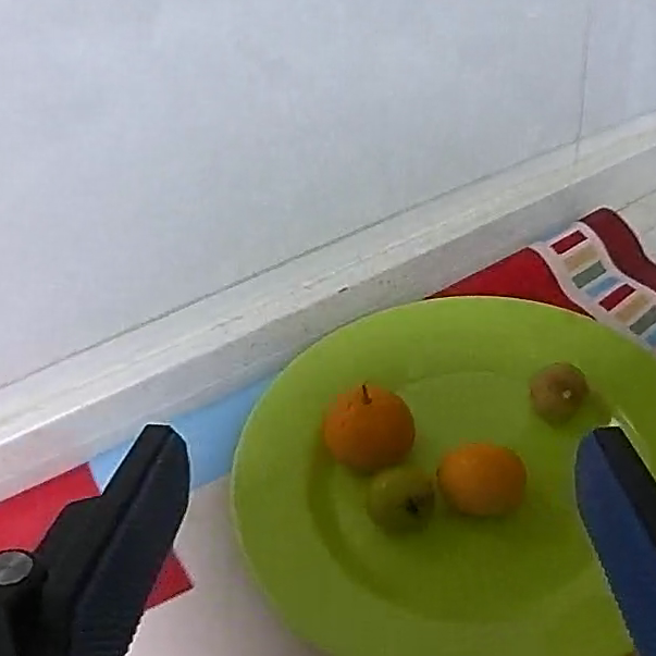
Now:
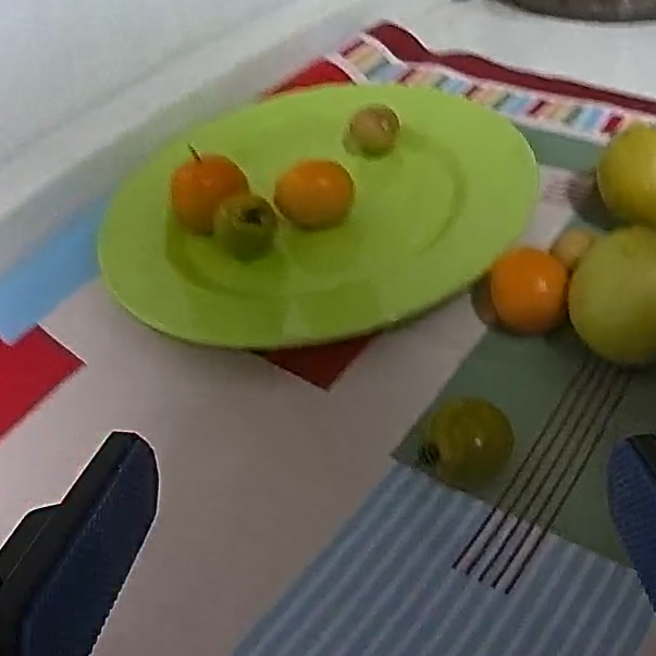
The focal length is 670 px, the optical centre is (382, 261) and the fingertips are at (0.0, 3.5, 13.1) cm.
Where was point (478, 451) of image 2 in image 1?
out of view
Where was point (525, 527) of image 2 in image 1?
out of view
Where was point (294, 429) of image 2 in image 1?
out of view
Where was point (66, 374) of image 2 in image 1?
[170, 591]
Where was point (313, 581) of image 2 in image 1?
out of view
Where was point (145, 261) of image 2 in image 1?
[281, 476]
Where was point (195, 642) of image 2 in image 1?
out of view
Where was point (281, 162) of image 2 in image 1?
[455, 427]
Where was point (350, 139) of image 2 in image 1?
[532, 401]
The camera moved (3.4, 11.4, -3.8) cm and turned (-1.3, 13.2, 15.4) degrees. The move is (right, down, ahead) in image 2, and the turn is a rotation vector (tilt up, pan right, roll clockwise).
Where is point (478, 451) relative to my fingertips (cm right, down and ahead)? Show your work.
Same point in image 1: out of view, so can't triangulate
Depth ≈ 19.9 cm
Right of the camera ≈ 3.0 cm
Down from the camera ≈ 5.8 cm
From the fingertips = (right, down, depth) - fingertips = (3.0, 5.8, 19.9) - (0.0, 3.5, 13.1) = (3.0, 2.3, 6.8) cm
If I closed now, would that point be between the fingertips? no
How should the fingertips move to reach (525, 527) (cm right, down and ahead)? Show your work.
Same point in image 1: out of view, so can't triangulate
Depth ≈ 19.5 cm
Right of the camera ≈ 4.5 cm
Down from the camera ≈ 8.3 cm
From the fingertips = (right, down, depth) - fingertips = (4.5, 8.3, 19.5) - (0.0, 3.5, 13.1) = (4.5, 4.8, 6.4) cm
If I closed now, would that point be between the fingertips? no
